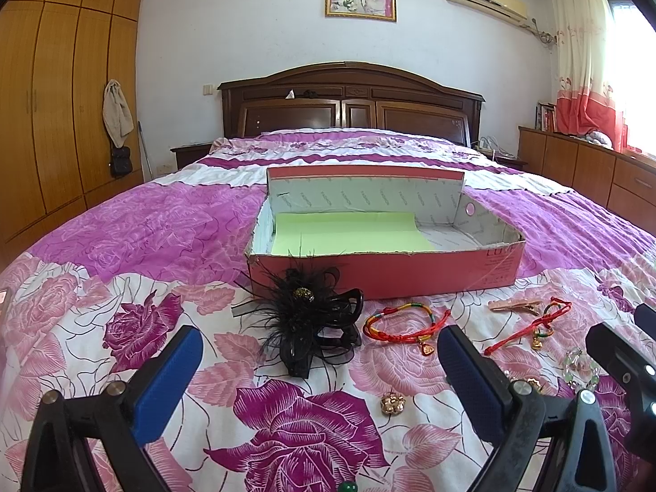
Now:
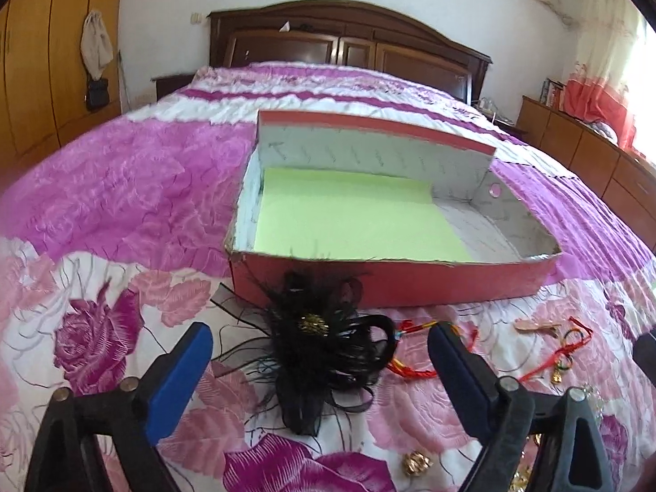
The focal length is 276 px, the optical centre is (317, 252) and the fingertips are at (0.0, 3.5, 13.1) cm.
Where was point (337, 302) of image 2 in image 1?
[322, 285]
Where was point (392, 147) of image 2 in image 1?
[375, 187]
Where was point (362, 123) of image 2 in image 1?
[348, 170]
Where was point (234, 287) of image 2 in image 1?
[252, 289]
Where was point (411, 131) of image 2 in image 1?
[389, 171]
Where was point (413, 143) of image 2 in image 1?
[392, 181]
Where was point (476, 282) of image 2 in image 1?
[442, 272]
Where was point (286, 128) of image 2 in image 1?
[289, 181]
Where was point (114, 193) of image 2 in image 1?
[155, 236]
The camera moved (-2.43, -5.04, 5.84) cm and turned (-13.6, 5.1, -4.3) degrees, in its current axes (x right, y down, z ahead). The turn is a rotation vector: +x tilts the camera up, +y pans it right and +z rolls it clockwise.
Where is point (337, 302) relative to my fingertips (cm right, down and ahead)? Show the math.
Match in image 1: (322, 285)
Lens distortion: small
With the camera's turn undone = (322, 285) rotated by (13.6, -5.1, 4.3) degrees = (297, 219)
Parallax in y = 219 - 302 = -83 px
Pixels from centre = 219 - 252 = -33 px
Depth = (focal length * move down - pixels from centre * move ahead) / parallax = (276 * (-5.04) - (-33) * 5.84) / (-83) = (-1391.04 - (-192.72)) / (-83) = -1198.32 / (-83) = 14.4 cm
Right of the camera = (x - centre x) * depth / focal length = (337 - 317) * 14.4 / 276 = 1.0 cm
Down from the camera = (y - centre y) * depth / focal length = (302 - 252) * 14.4 / 276 = 2.6 cm
Offset = (right, down, depth) - fingertips = (1.0, 2.6, 14.4) - (0.0, 3.5, 13.1) = (1.0, -0.9, 1.3) cm
Between the fingers? no
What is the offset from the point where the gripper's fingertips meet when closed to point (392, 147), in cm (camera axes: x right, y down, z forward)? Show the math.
Match in image 1: (375, 187)
Lens distortion: too large to triangulate
Depth ≈ 26.7 cm
Right of the camera ≈ 7.9 cm
Down from the camera ≈ -11.0 cm
Offset = (right, down, depth) - fingertips = (7.9, -11.0, 26.7) - (0.0, 3.5, 13.1) = (7.9, -14.5, 13.6) cm
Between the fingers? no
